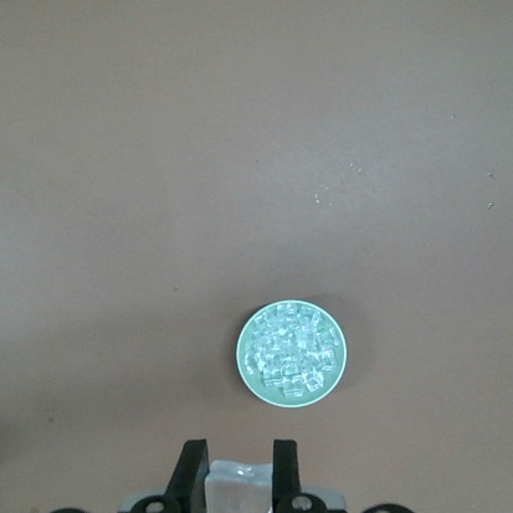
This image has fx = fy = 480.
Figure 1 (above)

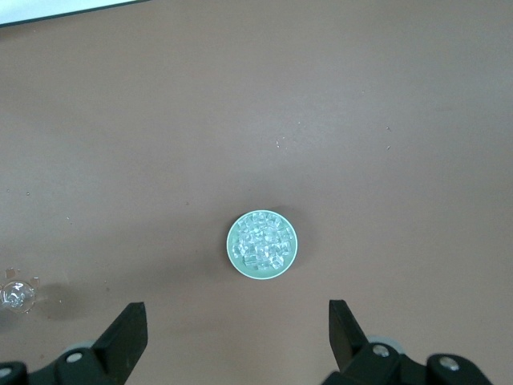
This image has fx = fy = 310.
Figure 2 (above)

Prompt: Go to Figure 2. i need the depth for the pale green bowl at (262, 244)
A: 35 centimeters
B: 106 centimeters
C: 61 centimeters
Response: C: 61 centimeters

